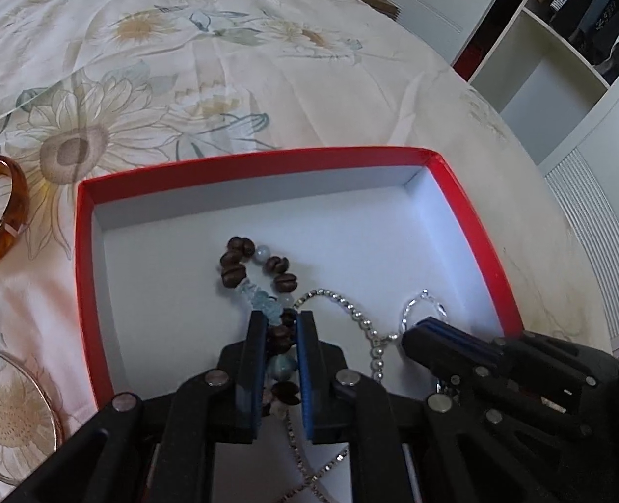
Point to a red box, then give the depth in inches.
Answer: (256, 163), 5.0 in
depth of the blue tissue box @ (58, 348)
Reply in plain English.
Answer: This photo doesn't show any blue tissue box.
distance camera the spot at pixel (63, 147)
Reply in plain English.
Answer: Roughly 5.1 in.
